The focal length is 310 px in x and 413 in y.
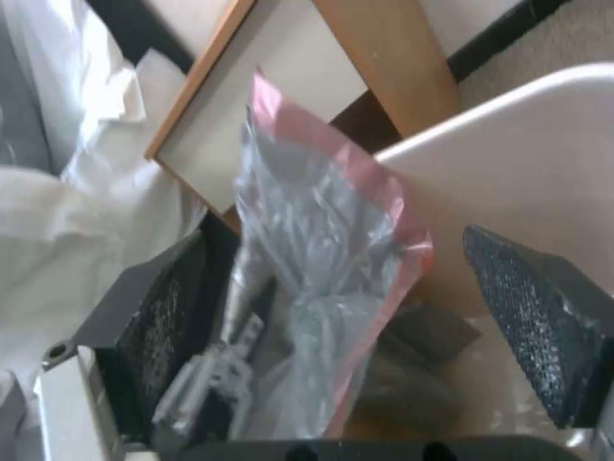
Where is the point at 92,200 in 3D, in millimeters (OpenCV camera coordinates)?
(-347, -35, 495)

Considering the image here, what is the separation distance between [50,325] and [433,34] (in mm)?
792

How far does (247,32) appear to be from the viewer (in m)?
0.383

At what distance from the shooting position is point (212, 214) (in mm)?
699

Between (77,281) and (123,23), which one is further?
(123,23)

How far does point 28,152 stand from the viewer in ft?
1.949

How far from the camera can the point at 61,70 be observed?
2.101 feet

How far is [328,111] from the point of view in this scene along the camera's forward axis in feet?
1.426

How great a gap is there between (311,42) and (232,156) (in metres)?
0.214

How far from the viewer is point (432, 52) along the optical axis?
624 mm

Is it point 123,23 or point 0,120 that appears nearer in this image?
point 0,120

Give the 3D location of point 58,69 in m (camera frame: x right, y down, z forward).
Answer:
(-0.520, -0.249, 0.639)

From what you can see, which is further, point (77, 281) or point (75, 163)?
point (75, 163)

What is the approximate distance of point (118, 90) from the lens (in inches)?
24.69

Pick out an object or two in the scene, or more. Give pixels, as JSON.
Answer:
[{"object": "garbage bag", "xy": [320, 243]}]

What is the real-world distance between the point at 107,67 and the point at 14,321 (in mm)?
435

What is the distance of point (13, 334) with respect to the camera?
40.3cm

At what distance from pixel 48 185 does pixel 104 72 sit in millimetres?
299
